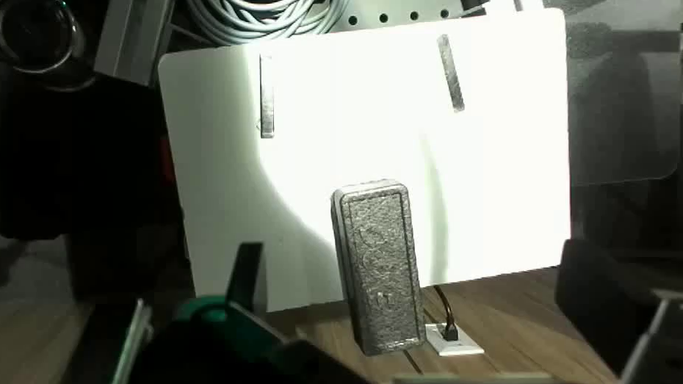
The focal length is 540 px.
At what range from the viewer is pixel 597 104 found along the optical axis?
494 mm

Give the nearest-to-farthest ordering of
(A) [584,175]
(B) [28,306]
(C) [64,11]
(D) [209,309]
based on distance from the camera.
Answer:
(D) [209,309]
(C) [64,11]
(A) [584,175]
(B) [28,306]

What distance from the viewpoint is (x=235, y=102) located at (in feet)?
1.25

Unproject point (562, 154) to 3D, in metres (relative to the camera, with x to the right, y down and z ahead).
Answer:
(0.170, -0.029, 0.424)

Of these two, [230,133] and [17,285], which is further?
[17,285]

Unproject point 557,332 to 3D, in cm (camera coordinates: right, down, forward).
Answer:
(43.9, 28.7, 111.0)

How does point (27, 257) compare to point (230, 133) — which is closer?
point (230, 133)

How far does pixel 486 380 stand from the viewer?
9.8cm

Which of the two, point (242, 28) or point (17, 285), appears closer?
point (242, 28)

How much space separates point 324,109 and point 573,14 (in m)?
0.25

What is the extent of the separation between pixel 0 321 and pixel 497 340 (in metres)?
1.06

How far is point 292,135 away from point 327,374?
313 millimetres

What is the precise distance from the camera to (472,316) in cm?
120.0

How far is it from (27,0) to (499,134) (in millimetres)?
338

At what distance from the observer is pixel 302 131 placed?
39.1cm

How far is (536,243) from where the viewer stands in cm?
43.3

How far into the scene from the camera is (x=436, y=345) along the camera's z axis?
3.397 ft

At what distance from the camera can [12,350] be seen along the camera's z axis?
99.6 centimetres

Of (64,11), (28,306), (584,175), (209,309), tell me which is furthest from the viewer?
(28,306)

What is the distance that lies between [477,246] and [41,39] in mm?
341

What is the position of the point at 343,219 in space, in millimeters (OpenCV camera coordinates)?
(1, 20, 396)

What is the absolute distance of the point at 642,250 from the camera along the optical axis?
5.353 feet
